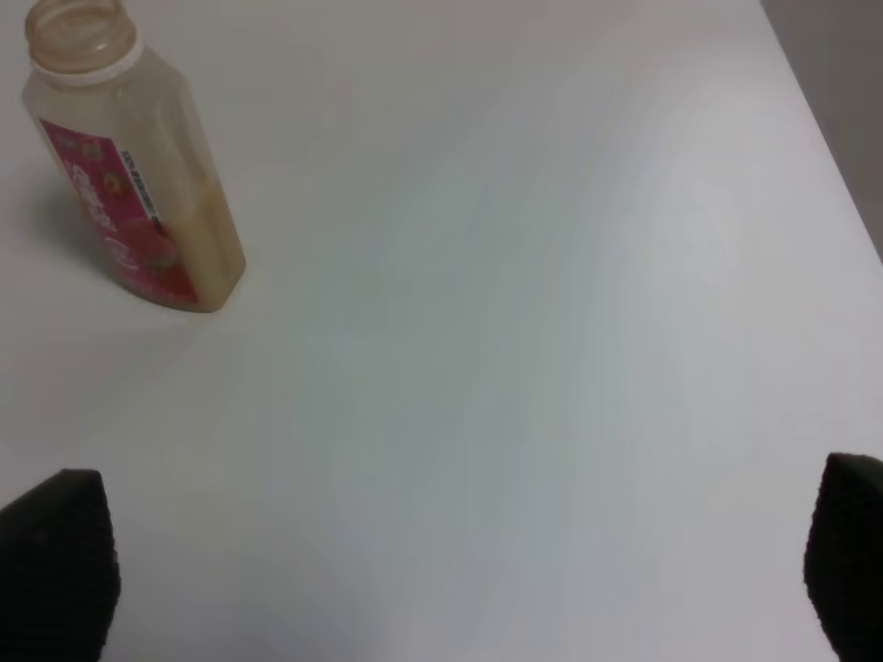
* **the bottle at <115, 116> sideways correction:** 4.9 inches left
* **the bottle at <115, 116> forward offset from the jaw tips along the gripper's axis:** 8.8 inches
